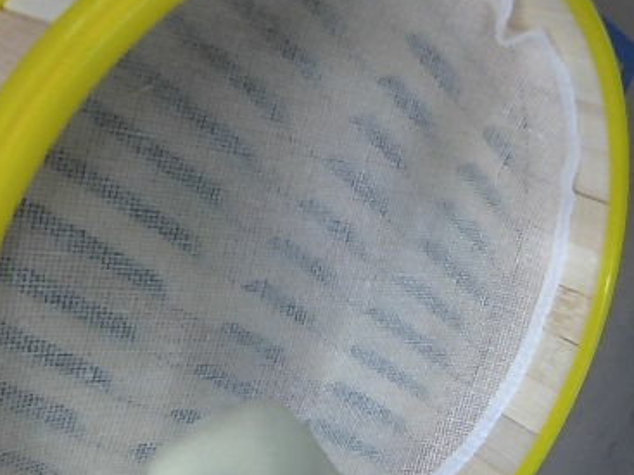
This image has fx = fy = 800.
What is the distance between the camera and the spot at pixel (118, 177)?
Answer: Around 20.2 centimetres.
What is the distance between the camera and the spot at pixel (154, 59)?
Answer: Around 19.6 centimetres.
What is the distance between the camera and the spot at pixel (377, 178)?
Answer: Around 25.6 centimetres.
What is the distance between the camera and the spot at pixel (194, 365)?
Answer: Around 23.7 centimetres.
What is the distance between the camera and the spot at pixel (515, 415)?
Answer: Around 29.0 centimetres.
